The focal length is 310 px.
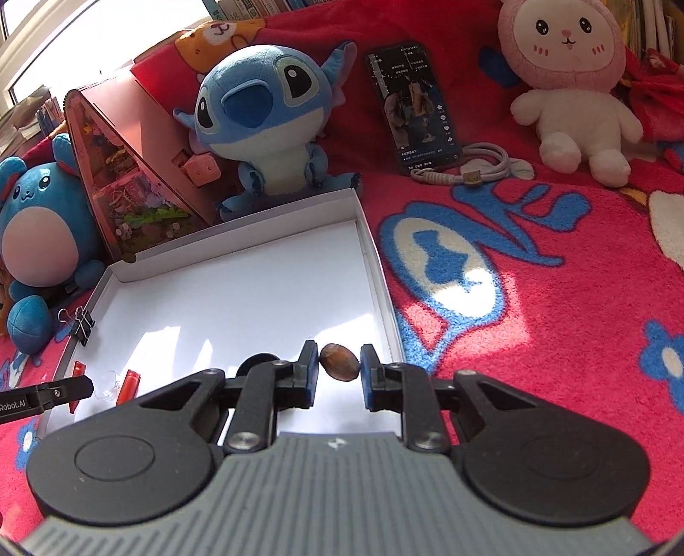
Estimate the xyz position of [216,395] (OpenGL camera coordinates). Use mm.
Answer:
(-33, -34, -79)

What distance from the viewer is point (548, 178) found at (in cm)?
27.7

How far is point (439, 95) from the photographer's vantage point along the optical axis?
32.1cm

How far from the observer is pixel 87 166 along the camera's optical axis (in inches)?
10.95

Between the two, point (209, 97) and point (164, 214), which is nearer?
point (209, 97)

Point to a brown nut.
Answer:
(340, 362)

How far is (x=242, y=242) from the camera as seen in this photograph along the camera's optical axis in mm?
306

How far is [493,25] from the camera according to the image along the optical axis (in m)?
0.280

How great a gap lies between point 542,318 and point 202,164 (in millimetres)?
360

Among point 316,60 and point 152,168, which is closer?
point 152,168

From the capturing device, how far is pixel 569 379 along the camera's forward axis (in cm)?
14.3

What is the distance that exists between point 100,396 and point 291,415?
0.615ft

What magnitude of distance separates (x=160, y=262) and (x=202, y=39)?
284 millimetres

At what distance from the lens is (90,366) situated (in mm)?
237

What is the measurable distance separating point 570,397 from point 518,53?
1.157 ft

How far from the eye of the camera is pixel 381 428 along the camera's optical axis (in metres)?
0.160

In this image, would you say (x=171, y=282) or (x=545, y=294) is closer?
(x=545, y=294)

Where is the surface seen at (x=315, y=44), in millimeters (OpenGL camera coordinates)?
(-26, 271, -309)
